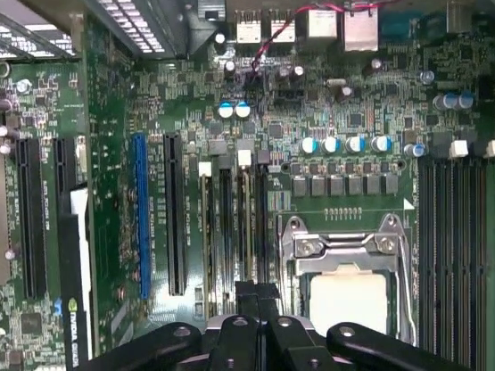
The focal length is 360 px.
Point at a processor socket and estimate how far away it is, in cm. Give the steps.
Position in the image: (350, 274)
Opposite edges: (282, 282), (408, 278)
Apparent size = sqrt((408 - 282)**2 + (282 - 278)**2) = 126 px
Real size ~ 7.2 cm
Distance from the camera = focal length * real size / apparent size = 360 * 7.2 / 126 = 20.6 cm
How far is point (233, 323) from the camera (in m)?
0.115
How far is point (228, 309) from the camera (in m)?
0.199
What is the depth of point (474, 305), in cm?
20.3
